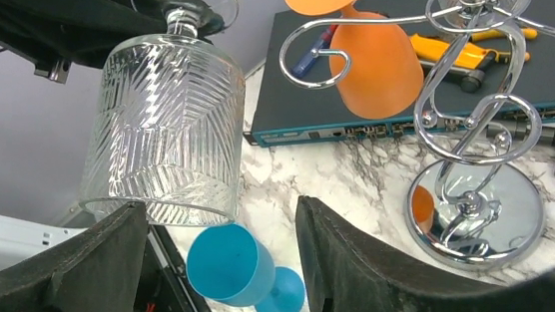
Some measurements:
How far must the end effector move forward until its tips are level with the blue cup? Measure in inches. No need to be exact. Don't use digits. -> Four inches.
